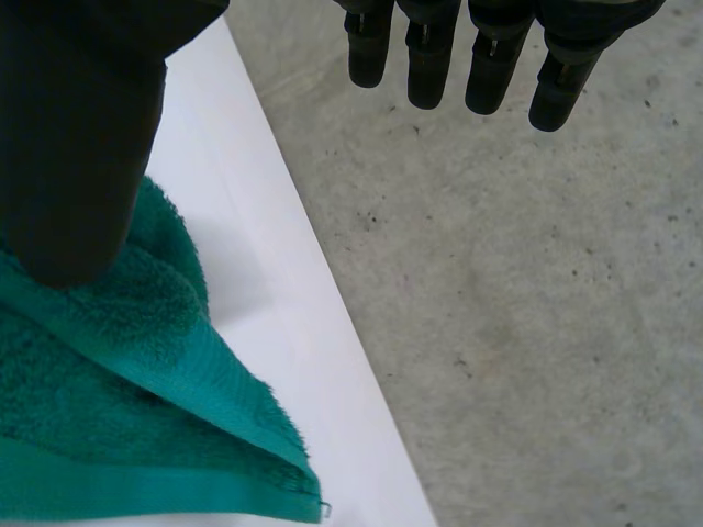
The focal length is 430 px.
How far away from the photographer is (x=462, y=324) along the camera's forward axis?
0.514 m

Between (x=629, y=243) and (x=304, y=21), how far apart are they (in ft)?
1.509

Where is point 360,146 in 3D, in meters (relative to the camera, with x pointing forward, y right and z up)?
(0.533, 0.016, 0.140)

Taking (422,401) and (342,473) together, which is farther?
(422,401)

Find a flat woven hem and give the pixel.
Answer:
[144, 488]

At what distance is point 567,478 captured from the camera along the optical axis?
493 millimetres

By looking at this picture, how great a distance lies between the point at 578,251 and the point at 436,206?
0.531ft

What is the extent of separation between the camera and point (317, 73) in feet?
1.777

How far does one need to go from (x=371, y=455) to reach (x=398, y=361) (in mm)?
127

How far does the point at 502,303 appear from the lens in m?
0.498

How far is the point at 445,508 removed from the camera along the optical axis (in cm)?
53.9

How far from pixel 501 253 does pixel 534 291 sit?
56 mm

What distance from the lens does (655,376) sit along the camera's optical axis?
45.8 centimetres

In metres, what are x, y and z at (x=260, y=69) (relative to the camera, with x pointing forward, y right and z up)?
(0.564, -0.114, 0.249)

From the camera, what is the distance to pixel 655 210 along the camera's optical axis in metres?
0.445

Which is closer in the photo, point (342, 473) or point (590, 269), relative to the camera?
point (342, 473)

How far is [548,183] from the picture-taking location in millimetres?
474
